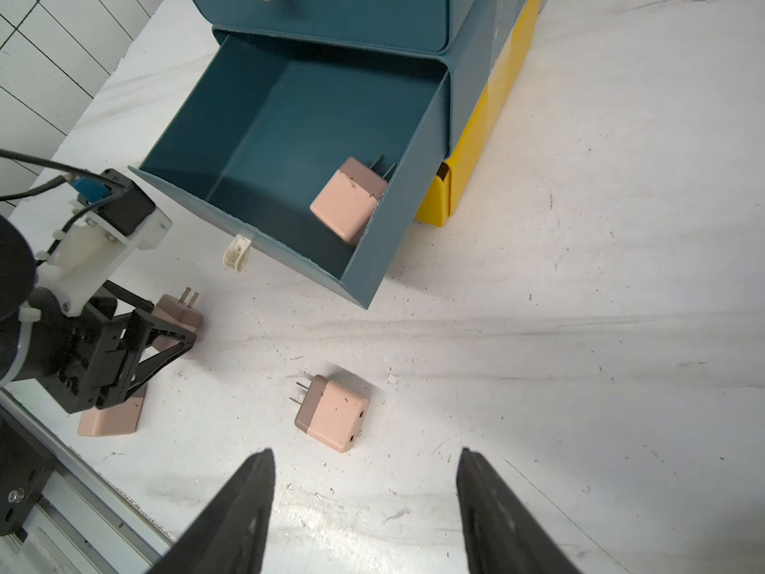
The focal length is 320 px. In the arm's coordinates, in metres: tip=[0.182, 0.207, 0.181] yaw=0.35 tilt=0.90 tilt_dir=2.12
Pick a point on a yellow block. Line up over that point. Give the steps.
Yellow block: pixel (445, 192)
Where the gripper would land: (421, 451)
Error right in the picture: about 0.034 m
Error up in the picture: about 0.179 m
Picture right, in the arm's axes = (cos(yaw), sin(yaw)) = (cos(0.35), sin(0.35)) = (0.939, 0.343)
Picture up, in the arm's axes = (-sin(yaw), cos(yaw)) = (-0.343, 0.939)
Move = error right * picture right + error up * picture up = 0.034 * (0.939, 0.343) + 0.179 * (-0.343, 0.939) = (-0.029, 0.180) m
New position = tip + move = (0.182, 0.207) + (-0.029, 0.180) = (0.153, 0.387) m
Length of the move = sqrt((-0.029)^2 + 0.180^2) = 0.182 m
Already lined up (within 0.02 m)? 0.182 >= 0.02, so no
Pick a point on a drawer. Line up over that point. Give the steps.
Drawer: pixel (289, 106)
Where the gripper would land: (421, 451)
Error right in the picture: about -0.086 m
Error up in the picture: about 0.244 m
Picture right, in the arm's axes = (cos(yaw), sin(yaw)) = (cos(0.35), sin(0.35)) = (0.939, 0.343)
Picture up, in the arm's axes = (-sin(yaw), cos(yaw)) = (-0.343, 0.939)
Move = error right * picture right + error up * picture up = -0.086 * (0.939, 0.343) + 0.244 * (-0.343, 0.939) = (-0.164, 0.200) m
New position = tip + move = (0.182, 0.207) + (-0.164, 0.200) = (0.018, 0.407) m
Length of the move = sqrt((-0.164)^2 + 0.200^2) = 0.259 m
Already lined up (within 0.02 m)? 0.259 >= 0.02, so no
